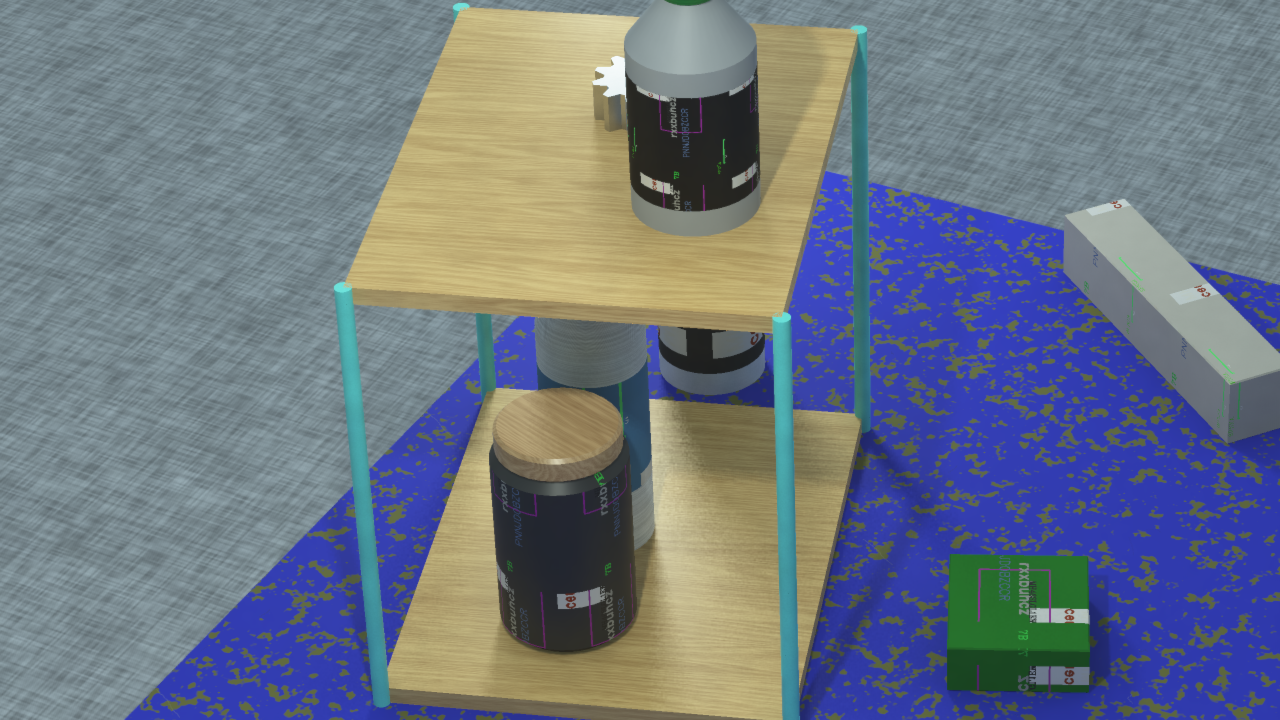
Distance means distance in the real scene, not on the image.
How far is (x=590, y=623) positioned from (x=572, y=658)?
0.024 m

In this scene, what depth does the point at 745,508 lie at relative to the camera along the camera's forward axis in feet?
7.747

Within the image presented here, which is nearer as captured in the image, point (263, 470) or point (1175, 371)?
point (1175, 371)

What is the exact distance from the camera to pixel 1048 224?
404.5cm

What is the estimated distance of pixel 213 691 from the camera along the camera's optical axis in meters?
2.262

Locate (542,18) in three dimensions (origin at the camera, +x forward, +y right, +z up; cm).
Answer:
(230.9, -5.3, 18.6)

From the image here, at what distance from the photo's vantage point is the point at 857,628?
228.5 cm

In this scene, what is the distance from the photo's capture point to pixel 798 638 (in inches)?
89.14

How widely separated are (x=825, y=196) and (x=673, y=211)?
0.535 meters

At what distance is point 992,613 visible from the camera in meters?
2.245

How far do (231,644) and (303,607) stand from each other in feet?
0.158

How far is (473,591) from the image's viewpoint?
7.575ft

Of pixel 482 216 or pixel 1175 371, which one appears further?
pixel 1175 371

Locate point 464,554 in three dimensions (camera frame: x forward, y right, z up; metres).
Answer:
(2.336, -0.097, -0.107)

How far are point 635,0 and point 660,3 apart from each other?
7.736 feet

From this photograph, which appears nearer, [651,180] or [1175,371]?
[651,180]

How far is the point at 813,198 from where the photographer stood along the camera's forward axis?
214.9 centimetres
